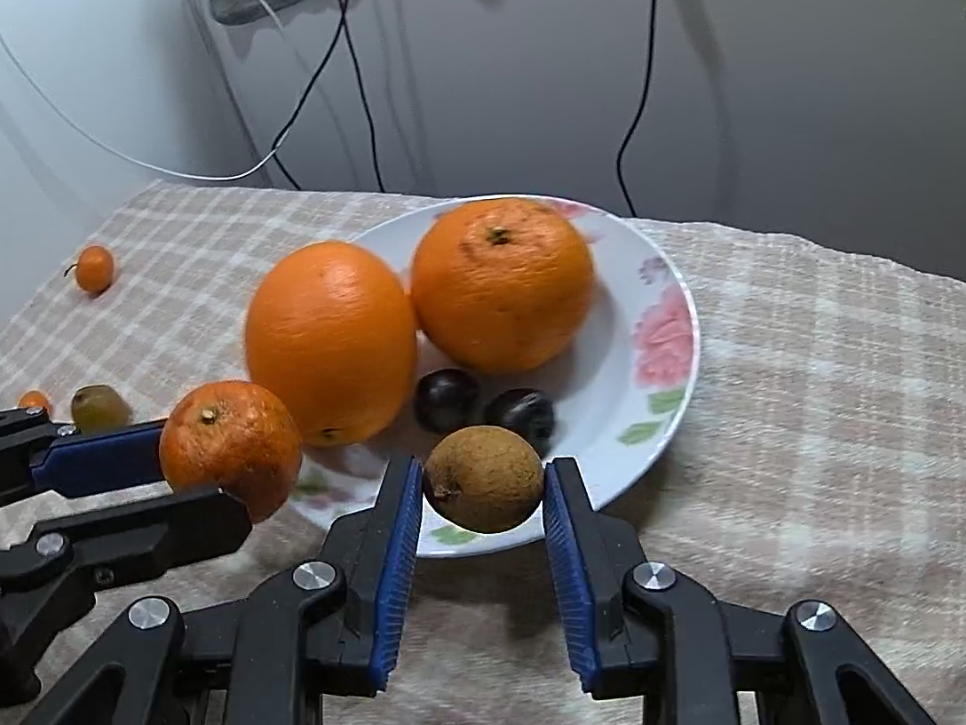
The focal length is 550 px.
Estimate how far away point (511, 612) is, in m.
0.161
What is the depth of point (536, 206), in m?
0.207
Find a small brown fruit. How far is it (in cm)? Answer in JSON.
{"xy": [484, 476], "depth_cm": 11.2}
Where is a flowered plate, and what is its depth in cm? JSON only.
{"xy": [622, 384], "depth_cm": 19.4}
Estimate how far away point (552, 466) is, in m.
0.118
